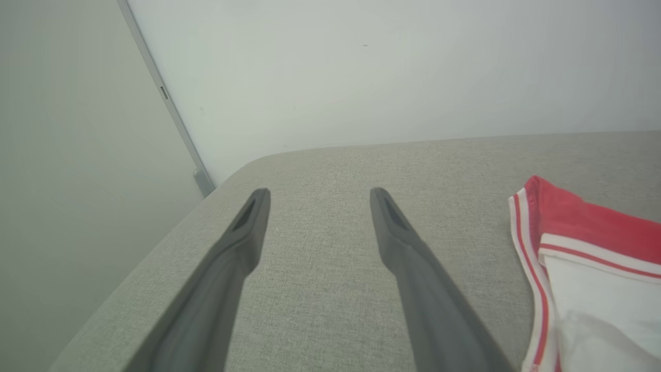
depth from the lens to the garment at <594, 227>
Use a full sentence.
As far as I can tell, the garment at <594, 227> is 19.8 cm from the camera.
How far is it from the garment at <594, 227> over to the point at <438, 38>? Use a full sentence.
The garment at <594, 227> and the point at <438, 38> sit about 47.0 cm from each other.
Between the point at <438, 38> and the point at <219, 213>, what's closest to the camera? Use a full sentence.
Depth-wise, of the point at <438, 38> and the point at <219, 213>, the nearer is the point at <219, 213>.
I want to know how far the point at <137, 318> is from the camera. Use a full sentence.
In this image, the depth of the point at <137, 318> is roughly 25.2 cm.
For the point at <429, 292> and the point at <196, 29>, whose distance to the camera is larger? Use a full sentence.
Of the point at <429, 292> and the point at <196, 29>, the one sitting further away is the point at <196, 29>.
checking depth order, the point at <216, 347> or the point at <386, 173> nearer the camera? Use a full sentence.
Comparing how far the point at <216, 347> and the point at <386, 173> are from the camera, the nearer is the point at <216, 347>.
